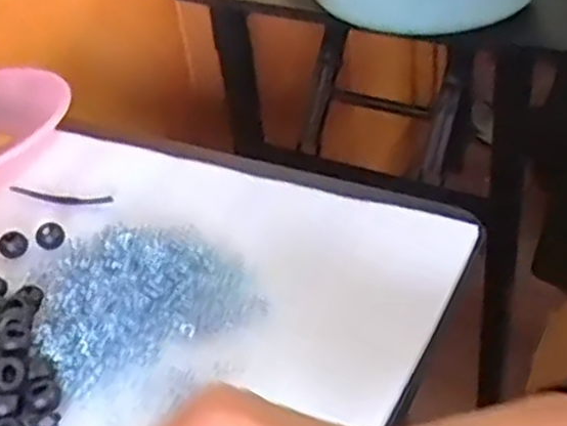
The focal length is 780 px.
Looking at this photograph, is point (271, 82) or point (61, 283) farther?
point (271, 82)

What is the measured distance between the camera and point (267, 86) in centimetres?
134.5

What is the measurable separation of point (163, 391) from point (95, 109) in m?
0.586

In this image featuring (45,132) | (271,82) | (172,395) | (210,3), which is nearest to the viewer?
(172,395)

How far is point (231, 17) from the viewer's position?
888 millimetres

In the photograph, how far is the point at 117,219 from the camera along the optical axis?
0.543m

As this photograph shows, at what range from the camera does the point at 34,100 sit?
0.635 m

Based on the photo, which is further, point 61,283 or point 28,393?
point 61,283

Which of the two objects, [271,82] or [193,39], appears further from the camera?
[271,82]

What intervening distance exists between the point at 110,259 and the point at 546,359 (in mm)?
523

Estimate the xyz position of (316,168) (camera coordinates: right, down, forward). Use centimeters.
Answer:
(4.2, -5.7, 98.8)

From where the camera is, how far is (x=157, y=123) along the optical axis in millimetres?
980

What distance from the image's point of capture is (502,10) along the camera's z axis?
2.373 ft

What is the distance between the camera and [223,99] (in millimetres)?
978

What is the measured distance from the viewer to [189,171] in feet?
1.826

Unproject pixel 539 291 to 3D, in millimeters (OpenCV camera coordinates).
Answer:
(416, 127, 1258)

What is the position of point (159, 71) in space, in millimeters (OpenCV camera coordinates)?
(-148, -170, 936)

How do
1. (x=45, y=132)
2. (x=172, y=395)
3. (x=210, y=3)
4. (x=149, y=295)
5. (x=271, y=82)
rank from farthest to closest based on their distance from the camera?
1. (x=271, y=82)
2. (x=210, y=3)
3. (x=45, y=132)
4. (x=149, y=295)
5. (x=172, y=395)

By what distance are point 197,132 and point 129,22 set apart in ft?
0.588

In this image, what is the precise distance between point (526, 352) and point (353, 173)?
1.767ft

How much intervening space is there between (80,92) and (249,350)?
57.4cm

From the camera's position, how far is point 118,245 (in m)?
0.478

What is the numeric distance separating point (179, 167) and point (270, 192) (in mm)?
75
